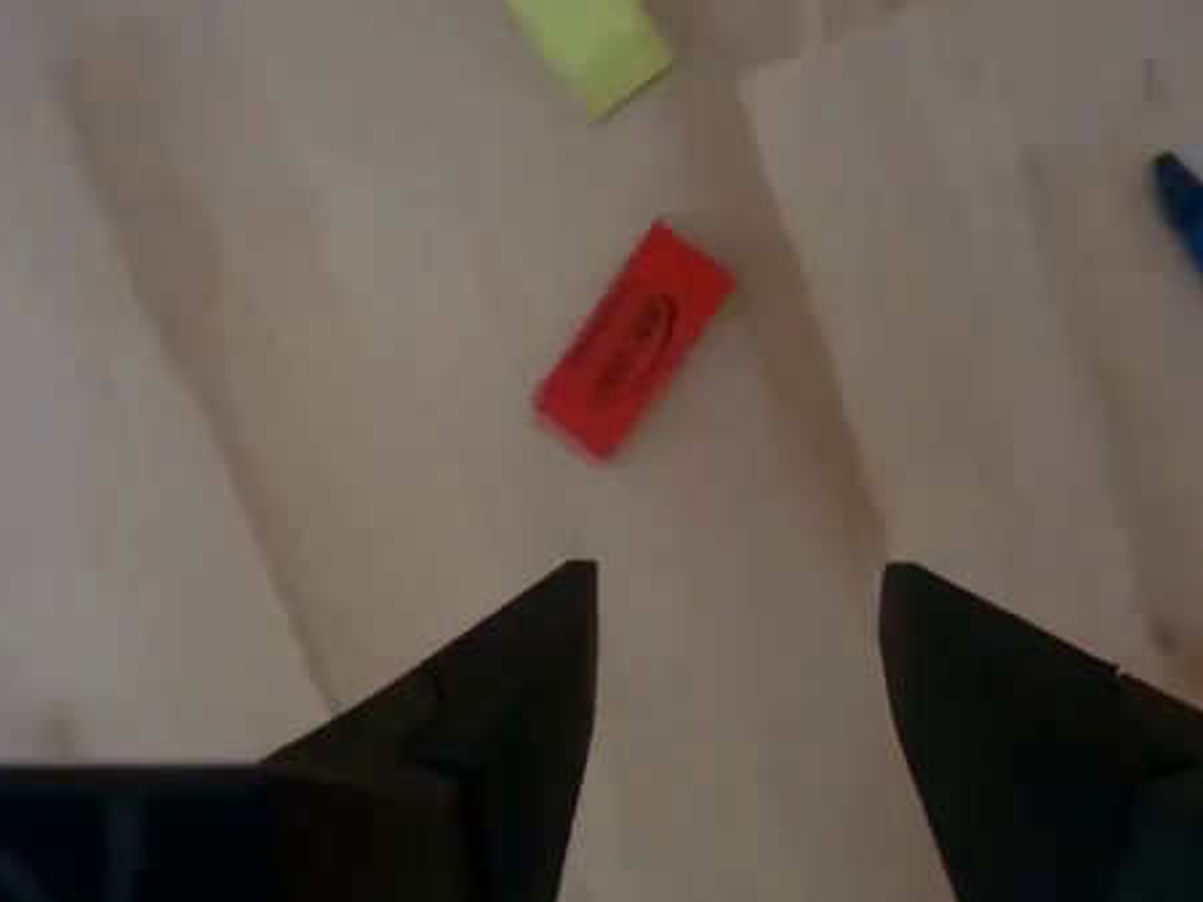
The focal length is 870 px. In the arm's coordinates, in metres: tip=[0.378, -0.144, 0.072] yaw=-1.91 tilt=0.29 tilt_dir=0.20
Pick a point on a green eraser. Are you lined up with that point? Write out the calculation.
Green eraser: pixel (622, 49)
Spot straight below the gripper: (783, 511)
Gap right in the image ≈ -0.032 m
Gap up in the image ≈ 0.096 m
Image right, in the arm's axes = (cos(yaw), sin(yaw)) = (cos(-1.91), sin(-1.91)) = (-0.333, -0.943)
Image up, in the arm's axes = (-sin(yaw), cos(yaw)) = (0.943, -0.333)
Move = gap right · image right + gap up · image up = -0.032 · (-0.333, -0.943) + 0.096 · (0.943, -0.333) = (0.101, -0.002) m
Target = tip + move = (0.378, -0.144) + (0.101, -0.002) = (0.479, -0.146) m
Distance to move = √(0.101² + (-0.002)²) = 0.101 m
Lined up (within 0.02 m)? 0.101 ≥ 0.02, so no
